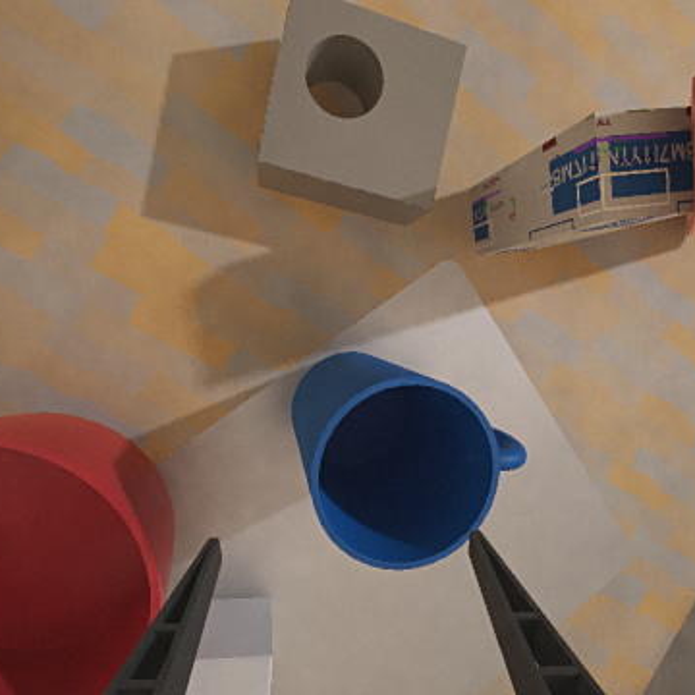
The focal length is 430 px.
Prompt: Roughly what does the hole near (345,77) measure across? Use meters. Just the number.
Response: 0.041

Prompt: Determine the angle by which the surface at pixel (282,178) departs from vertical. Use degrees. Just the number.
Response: 1

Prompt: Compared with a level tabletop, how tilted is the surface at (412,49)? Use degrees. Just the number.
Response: 0

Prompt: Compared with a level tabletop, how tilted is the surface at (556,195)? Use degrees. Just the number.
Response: 90

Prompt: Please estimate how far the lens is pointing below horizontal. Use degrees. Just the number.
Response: 78

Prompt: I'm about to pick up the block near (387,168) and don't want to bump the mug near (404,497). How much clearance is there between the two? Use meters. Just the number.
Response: 0.086

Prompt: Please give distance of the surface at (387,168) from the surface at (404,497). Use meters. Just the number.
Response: 0.173

